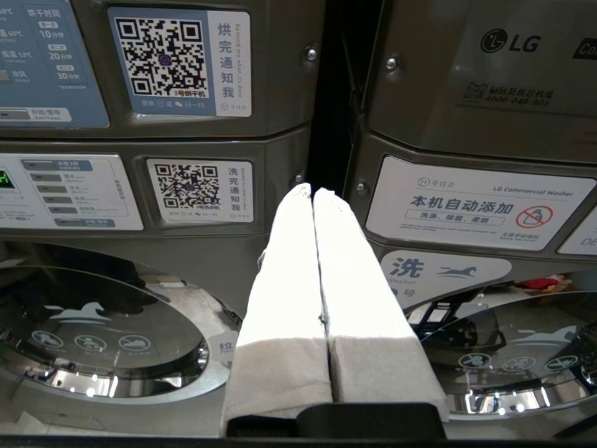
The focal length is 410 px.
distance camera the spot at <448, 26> Close to 287 mm.
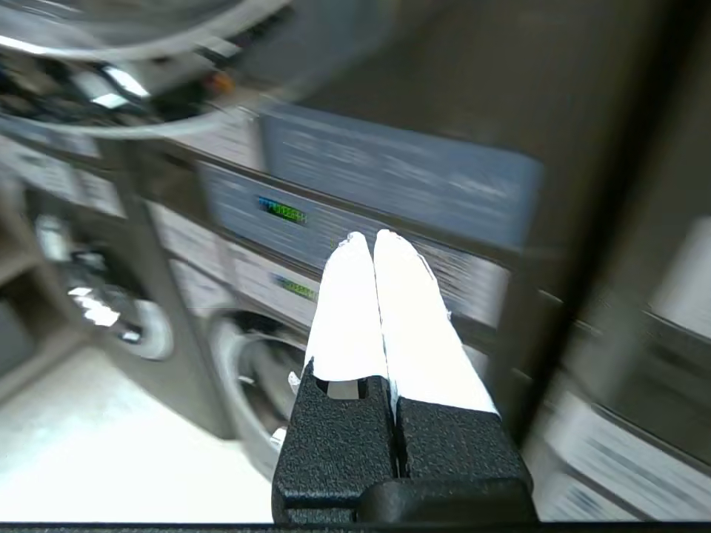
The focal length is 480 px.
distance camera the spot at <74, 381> Close to 1716 mm.
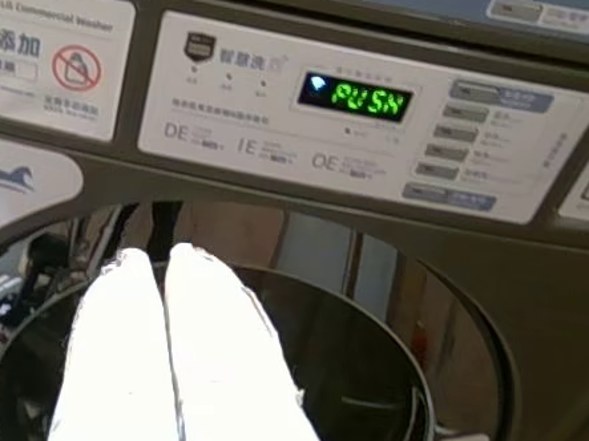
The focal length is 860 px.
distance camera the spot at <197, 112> Close to 595 mm.
